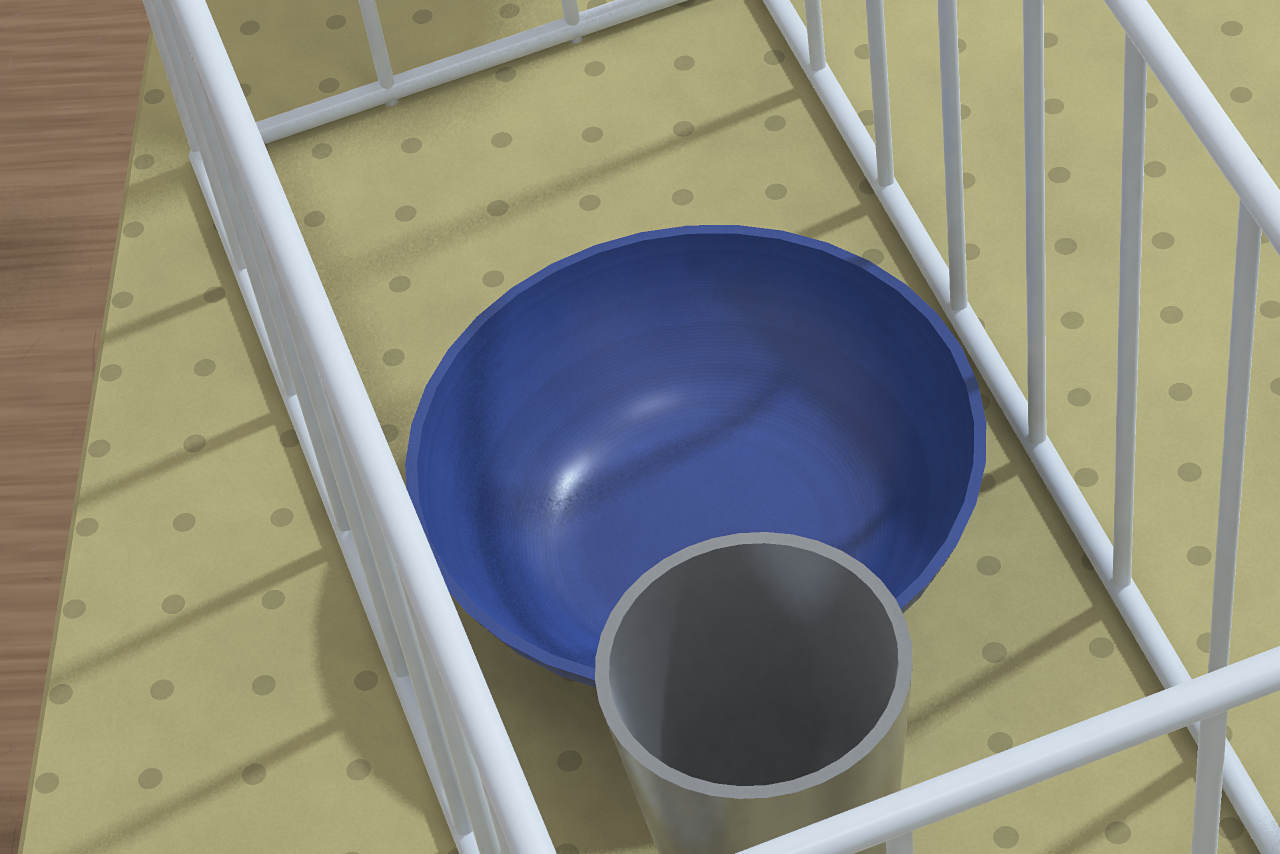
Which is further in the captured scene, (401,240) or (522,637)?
(401,240)

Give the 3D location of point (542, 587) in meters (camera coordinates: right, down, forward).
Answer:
(-0.025, 0.041, 0.800)

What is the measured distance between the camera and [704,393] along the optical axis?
835 mm

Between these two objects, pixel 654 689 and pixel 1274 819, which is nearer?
pixel 654 689

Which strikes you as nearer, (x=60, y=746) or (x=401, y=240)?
(x=60, y=746)

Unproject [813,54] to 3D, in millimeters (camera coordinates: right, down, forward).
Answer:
(50, -108, 900)

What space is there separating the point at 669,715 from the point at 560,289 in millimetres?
161

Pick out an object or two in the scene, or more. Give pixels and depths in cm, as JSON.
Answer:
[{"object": "bowl", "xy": [688, 427], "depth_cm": 83.3}]

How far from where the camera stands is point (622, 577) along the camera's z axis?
2.645 feet

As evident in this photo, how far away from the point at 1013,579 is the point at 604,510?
0.11m

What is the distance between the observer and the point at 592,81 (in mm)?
923

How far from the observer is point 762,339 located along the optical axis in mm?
831

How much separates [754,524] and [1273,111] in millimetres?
204

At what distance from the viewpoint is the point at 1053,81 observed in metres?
0.90

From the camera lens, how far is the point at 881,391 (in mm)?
814

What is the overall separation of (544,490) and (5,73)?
1245 millimetres

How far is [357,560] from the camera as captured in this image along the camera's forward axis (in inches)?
32.03

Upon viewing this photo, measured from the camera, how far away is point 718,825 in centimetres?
64.9
